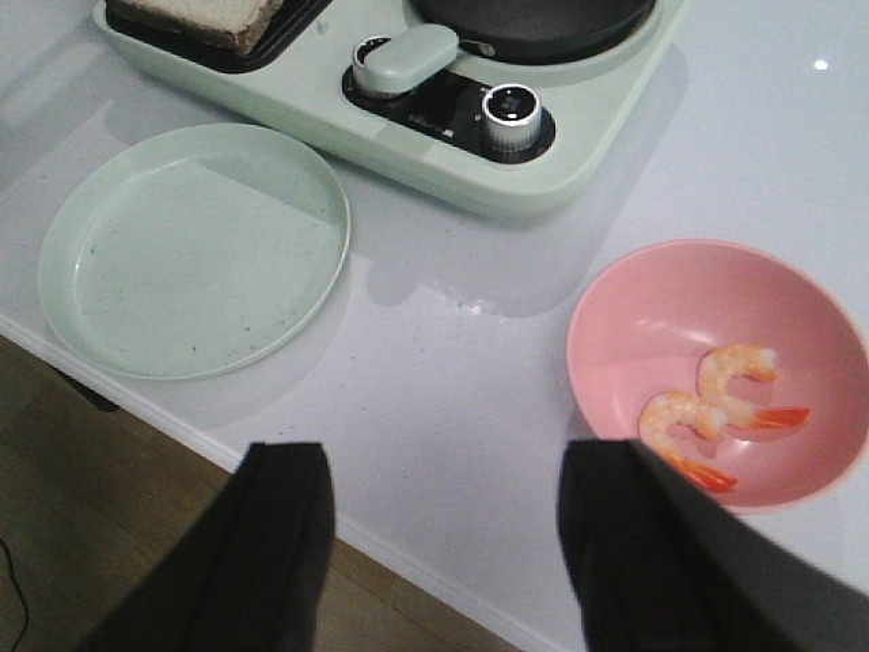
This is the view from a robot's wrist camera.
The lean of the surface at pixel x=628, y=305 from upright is 29 deg.
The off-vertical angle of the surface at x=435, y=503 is 90 deg.
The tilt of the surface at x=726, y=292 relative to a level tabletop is 64 deg.
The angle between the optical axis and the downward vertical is 28 deg.
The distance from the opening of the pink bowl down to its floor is 2.0 in.
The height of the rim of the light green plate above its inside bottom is 0.6 in.
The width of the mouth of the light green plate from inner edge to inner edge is 6.9 in.
